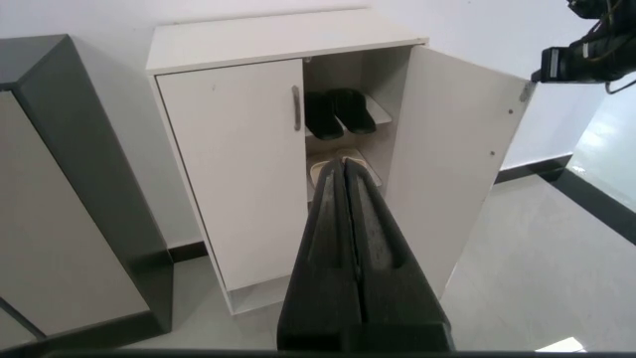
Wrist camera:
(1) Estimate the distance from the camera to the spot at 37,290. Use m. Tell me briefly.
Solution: That's 0.788 meters.
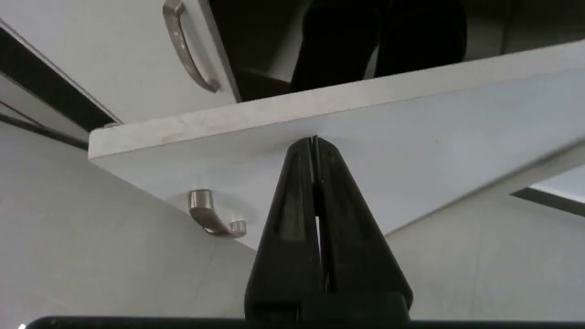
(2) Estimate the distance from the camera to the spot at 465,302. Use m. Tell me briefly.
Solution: That's 0.847 meters.
